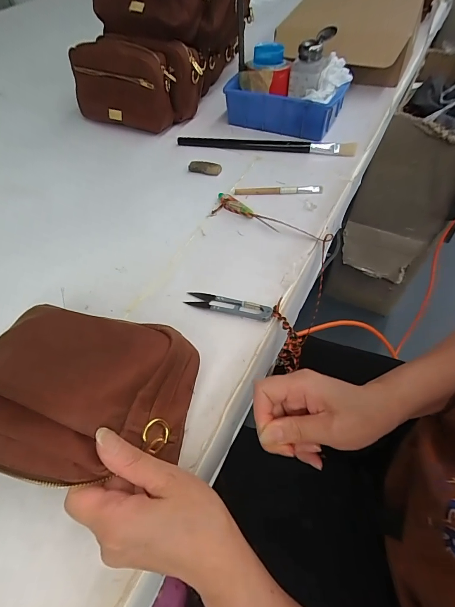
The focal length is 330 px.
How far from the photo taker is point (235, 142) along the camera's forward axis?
0.575 m

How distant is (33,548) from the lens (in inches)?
10.18

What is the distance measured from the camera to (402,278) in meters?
1.032

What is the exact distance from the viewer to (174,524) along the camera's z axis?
0.212 meters

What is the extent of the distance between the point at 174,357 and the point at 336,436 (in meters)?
0.143

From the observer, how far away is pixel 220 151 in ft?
1.866

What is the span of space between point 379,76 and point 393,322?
88.0cm

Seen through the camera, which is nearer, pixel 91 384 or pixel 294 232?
pixel 91 384

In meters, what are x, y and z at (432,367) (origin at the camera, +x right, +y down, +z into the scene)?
(0.192, 0.060, 0.310)

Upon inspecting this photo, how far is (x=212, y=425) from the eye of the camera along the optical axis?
0.986 feet

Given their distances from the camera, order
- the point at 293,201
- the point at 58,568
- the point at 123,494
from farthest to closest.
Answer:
1. the point at 293,201
2. the point at 58,568
3. the point at 123,494

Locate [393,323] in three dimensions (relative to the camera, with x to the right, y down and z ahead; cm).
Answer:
(64.6, 7.8, 128.6)

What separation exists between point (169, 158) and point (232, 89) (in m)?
0.164

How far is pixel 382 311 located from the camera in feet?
4.249

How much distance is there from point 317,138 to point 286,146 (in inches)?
2.66

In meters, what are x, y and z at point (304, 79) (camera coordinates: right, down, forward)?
(0.136, -0.396, 0.584)

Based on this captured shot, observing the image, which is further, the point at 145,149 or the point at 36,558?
the point at 145,149

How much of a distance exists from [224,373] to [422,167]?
0.786m

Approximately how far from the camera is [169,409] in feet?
0.891

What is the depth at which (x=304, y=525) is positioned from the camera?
0.449 metres

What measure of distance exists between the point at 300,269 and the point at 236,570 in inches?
11.80

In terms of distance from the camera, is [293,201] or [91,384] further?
[293,201]

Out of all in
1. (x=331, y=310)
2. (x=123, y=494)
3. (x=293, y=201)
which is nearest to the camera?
(x=123, y=494)
